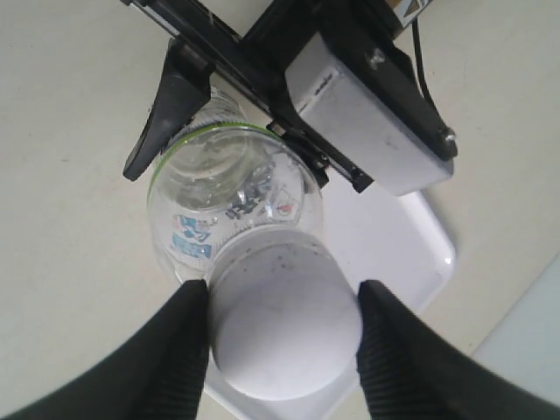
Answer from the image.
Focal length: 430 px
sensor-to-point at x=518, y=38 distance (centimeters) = 42.7
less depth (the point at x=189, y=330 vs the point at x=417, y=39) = point at x=189, y=330
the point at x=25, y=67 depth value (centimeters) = 26.1
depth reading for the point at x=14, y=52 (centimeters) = 25.7
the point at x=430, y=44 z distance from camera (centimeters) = 38.3
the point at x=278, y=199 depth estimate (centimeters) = 15.6
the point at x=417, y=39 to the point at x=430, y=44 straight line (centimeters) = 2.1
